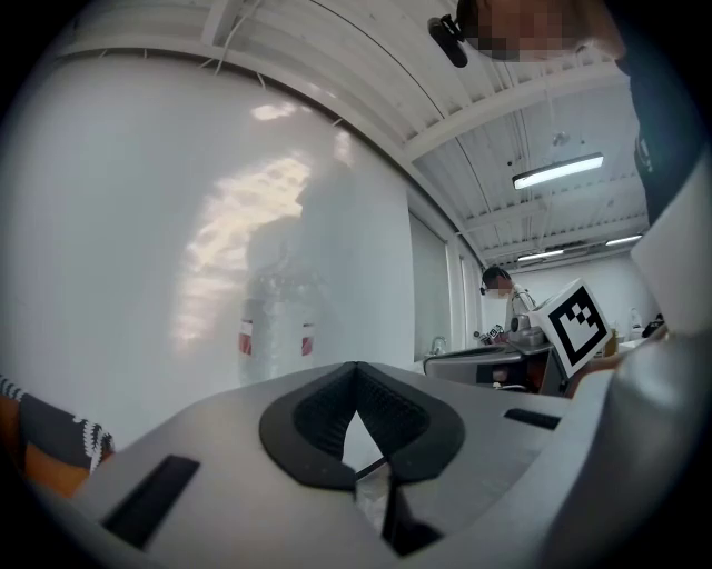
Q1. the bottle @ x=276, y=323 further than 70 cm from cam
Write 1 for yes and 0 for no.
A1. 0

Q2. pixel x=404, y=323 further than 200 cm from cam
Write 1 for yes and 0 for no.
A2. 0

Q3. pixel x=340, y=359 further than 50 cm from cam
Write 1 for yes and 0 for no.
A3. 1

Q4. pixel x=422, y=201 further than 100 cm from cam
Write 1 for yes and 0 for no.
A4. 1

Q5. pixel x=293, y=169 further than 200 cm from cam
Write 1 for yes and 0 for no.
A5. 0

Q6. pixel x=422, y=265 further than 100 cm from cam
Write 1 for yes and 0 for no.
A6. 1

